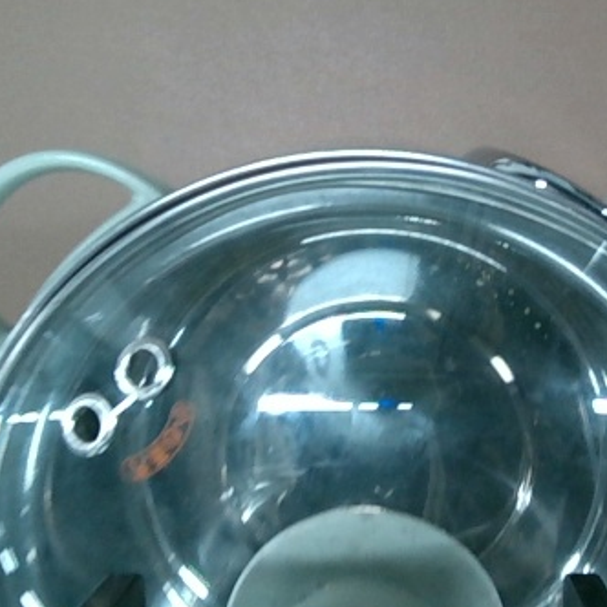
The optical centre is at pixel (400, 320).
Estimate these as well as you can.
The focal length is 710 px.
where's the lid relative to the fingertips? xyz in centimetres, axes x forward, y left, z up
(11.7, -2.5, 5.4)

